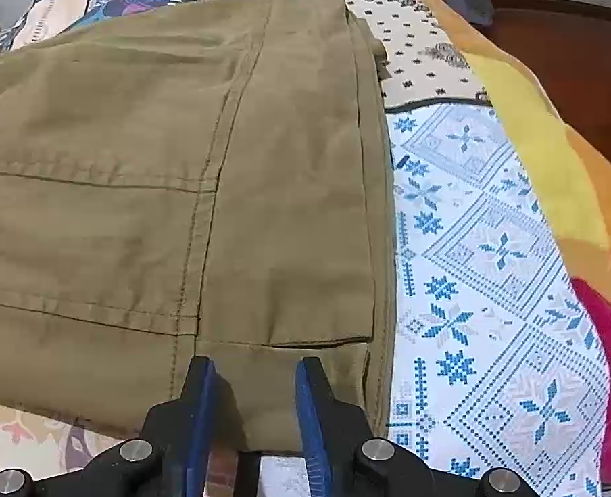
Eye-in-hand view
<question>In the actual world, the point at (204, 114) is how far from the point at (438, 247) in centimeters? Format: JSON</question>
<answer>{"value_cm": 12.3}</answer>
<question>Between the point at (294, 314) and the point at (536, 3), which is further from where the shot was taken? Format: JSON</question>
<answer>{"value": "point at (536, 3)"}</answer>
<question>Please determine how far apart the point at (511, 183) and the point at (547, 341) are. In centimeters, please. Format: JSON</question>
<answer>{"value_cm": 9.0}</answer>
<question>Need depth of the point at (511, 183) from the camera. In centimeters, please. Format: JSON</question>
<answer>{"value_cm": 19.4}</answer>
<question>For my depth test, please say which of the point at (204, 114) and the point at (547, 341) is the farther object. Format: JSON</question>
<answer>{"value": "point at (204, 114)"}</answer>
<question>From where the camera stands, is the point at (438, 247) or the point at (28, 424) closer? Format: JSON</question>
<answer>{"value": "point at (28, 424)"}</answer>
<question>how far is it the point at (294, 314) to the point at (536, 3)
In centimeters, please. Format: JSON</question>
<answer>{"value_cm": 209.0}</answer>
